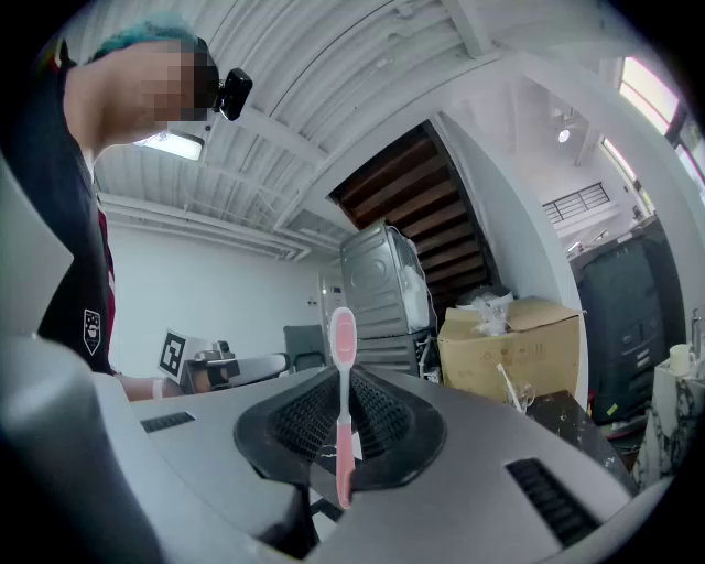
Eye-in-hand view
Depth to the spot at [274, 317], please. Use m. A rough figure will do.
2.23 m
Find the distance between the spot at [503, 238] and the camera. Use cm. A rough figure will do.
116 cm
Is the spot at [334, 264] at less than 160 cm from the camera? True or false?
false
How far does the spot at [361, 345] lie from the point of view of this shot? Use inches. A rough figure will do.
46 in
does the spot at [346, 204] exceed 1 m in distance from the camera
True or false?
true
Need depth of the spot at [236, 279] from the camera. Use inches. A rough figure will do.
79 in
